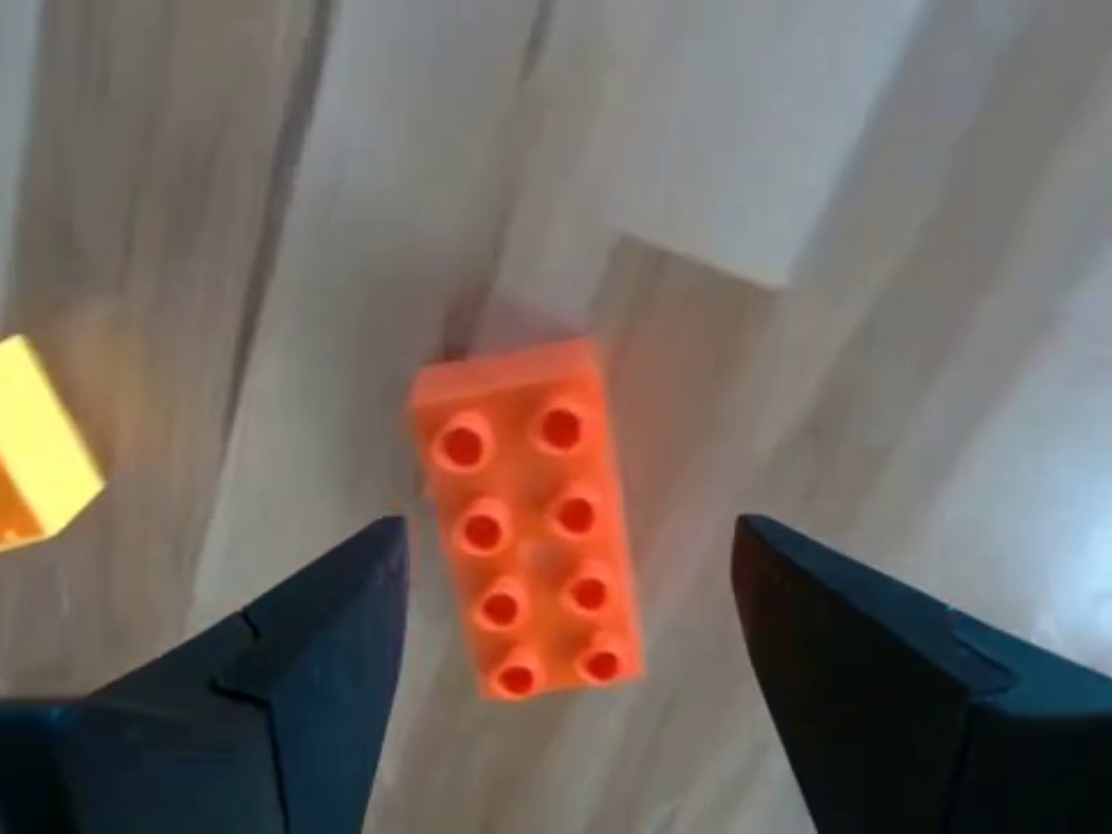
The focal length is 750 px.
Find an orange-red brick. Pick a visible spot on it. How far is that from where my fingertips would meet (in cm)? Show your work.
Where the fingertips would meet: at (580, 547), depth ≈ 10.9 cm
Orange-red brick: at (529, 522), depth ≈ 12.0 cm
Ahead = object depth - fingertip depth = 12.0 - 10.9 = 1.1 cm
Right of the fingertips ≈ -0.7 cm
Down from the fingertips ≈ -0.2 cm
Straight-line distance = √(ahead² + right² + down²) = √(1.1² + (-0.7)² + (-0.2)²) = 1.3 cm
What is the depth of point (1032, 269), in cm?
13.7
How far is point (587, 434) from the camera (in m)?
0.113
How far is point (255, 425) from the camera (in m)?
0.143
